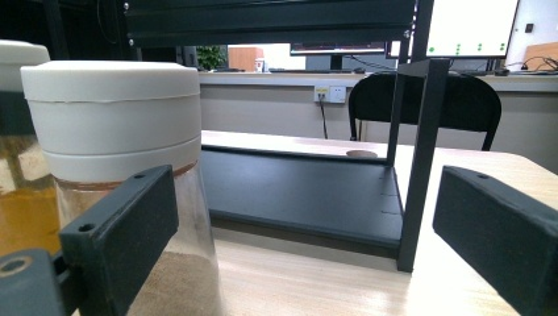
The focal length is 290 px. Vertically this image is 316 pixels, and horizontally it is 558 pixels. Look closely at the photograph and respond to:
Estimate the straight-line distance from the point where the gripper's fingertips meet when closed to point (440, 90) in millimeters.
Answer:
137

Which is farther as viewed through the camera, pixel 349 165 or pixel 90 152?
pixel 349 165

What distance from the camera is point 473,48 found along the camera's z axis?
5.057ft

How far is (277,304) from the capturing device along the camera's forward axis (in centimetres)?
20.9

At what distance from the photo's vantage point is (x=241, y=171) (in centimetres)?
42.3

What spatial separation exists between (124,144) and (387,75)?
0.930 meters

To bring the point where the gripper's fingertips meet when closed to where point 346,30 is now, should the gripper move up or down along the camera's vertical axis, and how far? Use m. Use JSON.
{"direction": "up", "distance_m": 0.150}

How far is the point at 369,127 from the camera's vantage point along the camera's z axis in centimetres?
153.9

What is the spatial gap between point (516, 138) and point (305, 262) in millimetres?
1590

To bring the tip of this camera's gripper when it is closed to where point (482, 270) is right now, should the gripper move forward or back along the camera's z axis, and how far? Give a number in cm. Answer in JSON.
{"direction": "back", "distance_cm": 3.7}

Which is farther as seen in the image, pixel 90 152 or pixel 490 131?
pixel 490 131

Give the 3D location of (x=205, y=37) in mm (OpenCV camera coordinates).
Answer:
(-96, -159, 378)

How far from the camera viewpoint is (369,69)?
184.8cm

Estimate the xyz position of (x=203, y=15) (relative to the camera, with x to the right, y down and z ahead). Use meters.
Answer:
(-0.098, -0.185, 0.370)

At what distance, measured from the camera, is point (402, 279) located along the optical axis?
0.234 m

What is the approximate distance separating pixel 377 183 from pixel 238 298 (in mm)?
244

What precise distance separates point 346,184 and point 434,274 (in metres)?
0.160

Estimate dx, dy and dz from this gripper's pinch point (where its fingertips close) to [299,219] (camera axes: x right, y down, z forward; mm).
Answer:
(12, 57, 184)

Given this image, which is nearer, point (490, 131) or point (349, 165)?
point (349, 165)

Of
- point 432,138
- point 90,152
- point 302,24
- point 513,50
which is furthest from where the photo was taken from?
point 513,50

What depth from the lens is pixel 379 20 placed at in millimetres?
309

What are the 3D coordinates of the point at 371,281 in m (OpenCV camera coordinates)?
(0.076, 0.100, 0.233)

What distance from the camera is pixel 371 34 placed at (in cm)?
31.7

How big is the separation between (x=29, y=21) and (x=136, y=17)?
1176 mm

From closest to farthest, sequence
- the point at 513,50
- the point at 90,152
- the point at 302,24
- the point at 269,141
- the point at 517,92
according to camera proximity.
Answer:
the point at 90,152
the point at 302,24
the point at 269,141
the point at 517,92
the point at 513,50

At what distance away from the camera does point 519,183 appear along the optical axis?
427 millimetres

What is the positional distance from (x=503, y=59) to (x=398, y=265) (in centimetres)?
185.9
